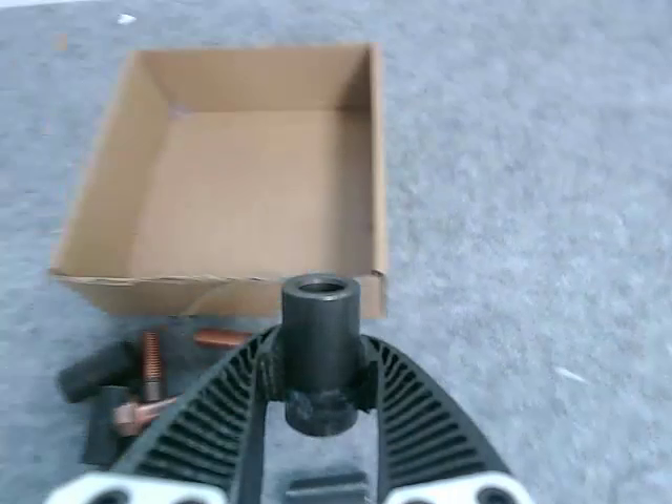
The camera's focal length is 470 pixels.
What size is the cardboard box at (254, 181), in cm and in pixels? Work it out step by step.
Actual size: about 15.2 cm
Edge pixels: (85, 181), (383, 181)
Size in pixels = 383 - 85 = 298 px
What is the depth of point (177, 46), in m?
0.374
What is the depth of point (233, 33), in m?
0.378
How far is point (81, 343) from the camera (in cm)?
25.6
